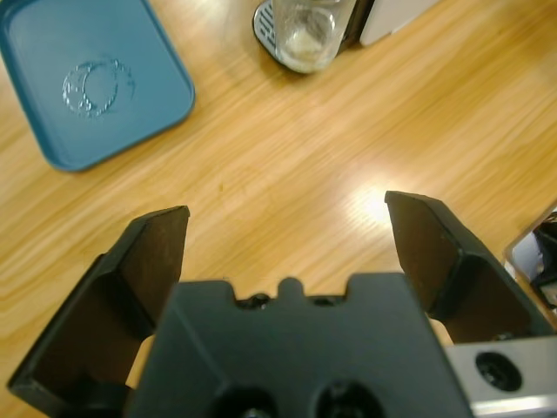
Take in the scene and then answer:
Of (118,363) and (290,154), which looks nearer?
(118,363)

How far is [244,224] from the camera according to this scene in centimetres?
27.3

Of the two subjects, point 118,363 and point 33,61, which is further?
point 33,61

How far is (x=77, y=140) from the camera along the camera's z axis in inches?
10.60

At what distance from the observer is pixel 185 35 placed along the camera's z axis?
28.4 centimetres

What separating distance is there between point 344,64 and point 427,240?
276mm

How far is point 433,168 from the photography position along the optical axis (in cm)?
28.6

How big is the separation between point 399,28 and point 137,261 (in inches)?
14.44

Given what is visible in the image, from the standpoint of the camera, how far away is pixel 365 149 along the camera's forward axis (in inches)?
11.17

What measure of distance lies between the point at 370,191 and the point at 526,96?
0.226 metres

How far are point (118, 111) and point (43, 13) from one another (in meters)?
0.160

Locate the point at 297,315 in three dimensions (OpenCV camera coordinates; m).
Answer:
(0.002, 0.016, 0.047)

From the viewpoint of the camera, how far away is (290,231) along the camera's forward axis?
0.274 metres

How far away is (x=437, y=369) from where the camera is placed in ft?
0.133

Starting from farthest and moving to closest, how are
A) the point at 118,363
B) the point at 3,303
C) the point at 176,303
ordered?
the point at 3,303 > the point at 118,363 > the point at 176,303

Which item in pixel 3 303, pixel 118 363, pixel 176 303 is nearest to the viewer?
pixel 176 303

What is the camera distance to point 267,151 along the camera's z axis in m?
0.279

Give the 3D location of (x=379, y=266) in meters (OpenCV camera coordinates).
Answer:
(0.101, 0.044, 0.277)

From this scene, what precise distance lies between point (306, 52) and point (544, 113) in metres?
0.294

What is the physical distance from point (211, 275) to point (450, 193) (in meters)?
0.274

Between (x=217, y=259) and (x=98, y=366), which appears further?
(x=217, y=259)

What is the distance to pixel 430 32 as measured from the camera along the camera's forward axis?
29.7 cm

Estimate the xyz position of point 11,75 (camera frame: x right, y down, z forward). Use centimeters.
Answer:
(-29.7, -16.4, 26.5)
